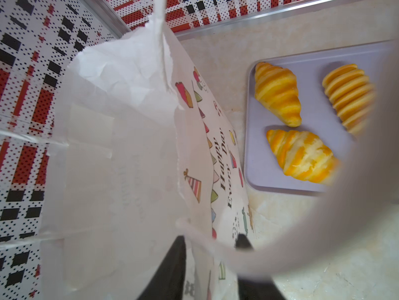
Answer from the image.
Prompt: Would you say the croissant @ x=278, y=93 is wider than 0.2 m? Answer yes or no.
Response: No

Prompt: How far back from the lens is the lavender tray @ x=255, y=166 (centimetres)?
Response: 34.1 cm.

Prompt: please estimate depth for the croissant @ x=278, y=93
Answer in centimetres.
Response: Approximately 31.9 cm.

